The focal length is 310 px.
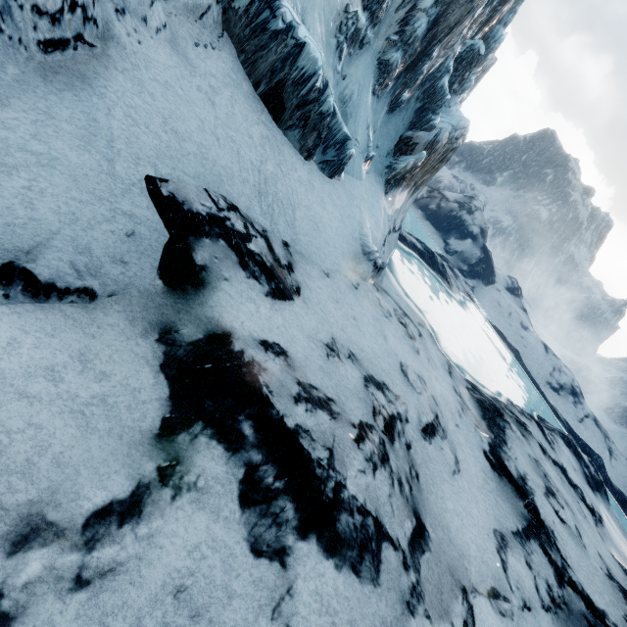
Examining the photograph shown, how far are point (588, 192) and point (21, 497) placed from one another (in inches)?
4222

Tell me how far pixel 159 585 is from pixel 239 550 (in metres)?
0.61

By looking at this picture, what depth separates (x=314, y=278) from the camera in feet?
21.5

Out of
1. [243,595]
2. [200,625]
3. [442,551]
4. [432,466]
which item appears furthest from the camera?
[432,466]

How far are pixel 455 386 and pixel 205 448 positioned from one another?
915cm

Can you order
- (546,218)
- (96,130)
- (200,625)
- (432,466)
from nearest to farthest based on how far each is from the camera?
1. (200,625)
2. (96,130)
3. (432,466)
4. (546,218)

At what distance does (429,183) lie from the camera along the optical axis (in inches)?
2566

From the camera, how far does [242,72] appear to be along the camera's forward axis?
241 inches

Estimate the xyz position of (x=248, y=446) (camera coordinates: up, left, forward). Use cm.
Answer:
(-129, 63, 304)

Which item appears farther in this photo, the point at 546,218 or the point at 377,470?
the point at 546,218

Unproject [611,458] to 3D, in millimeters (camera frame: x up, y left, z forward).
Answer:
(-14103, -28919, 30391)

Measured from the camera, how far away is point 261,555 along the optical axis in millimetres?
2619

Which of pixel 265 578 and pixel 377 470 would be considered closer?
pixel 265 578

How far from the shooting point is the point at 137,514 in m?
2.27

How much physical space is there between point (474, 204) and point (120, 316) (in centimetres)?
4530

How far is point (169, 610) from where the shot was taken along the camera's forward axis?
2094 millimetres

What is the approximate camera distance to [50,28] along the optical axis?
3.24m

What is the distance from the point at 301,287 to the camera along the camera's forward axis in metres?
5.79

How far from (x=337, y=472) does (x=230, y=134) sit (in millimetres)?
5648

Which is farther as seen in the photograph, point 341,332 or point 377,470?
point 341,332

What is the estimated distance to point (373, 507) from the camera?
3697mm

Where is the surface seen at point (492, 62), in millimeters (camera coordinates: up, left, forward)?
(18974, -13500, 23672)

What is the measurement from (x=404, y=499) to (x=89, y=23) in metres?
7.01
